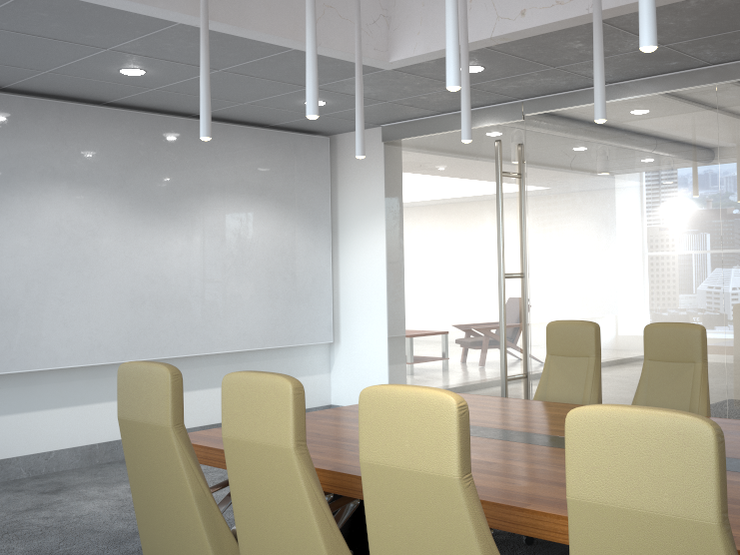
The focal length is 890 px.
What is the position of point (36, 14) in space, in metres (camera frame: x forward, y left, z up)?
(5.82, 2.16, 1.71)

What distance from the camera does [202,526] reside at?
385 cm

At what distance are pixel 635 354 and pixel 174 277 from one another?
15.2 ft

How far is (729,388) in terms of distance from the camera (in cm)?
735

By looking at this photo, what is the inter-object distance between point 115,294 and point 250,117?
2.39m

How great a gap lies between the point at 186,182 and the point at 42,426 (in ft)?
9.01

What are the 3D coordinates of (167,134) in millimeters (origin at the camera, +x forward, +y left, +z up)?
(9132, 2066, 1466)

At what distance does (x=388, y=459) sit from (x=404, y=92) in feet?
19.6

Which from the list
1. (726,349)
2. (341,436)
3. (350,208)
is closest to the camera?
(341,436)

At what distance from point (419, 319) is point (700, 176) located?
356 centimetres

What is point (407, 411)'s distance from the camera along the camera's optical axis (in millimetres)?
2833

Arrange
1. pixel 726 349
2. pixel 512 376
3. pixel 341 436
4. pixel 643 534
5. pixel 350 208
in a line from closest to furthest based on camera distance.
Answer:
pixel 643 534, pixel 341 436, pixel 726 349, pixel 512 376, pixel 350 208

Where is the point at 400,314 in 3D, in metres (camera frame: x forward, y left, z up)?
(10.05, -0.35, -0.42)

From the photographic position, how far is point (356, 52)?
6443 mm

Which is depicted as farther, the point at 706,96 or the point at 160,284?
the point at 160,284

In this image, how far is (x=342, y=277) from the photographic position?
10.8m

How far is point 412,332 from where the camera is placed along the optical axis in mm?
9922

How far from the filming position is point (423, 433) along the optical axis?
2785 millimetres

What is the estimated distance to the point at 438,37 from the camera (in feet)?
22.1

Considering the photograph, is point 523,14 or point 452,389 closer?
point 523,14

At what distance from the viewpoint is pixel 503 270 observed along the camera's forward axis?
8.79 meters

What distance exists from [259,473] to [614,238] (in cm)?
550

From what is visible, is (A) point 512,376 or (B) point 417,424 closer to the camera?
(B) point 417,424
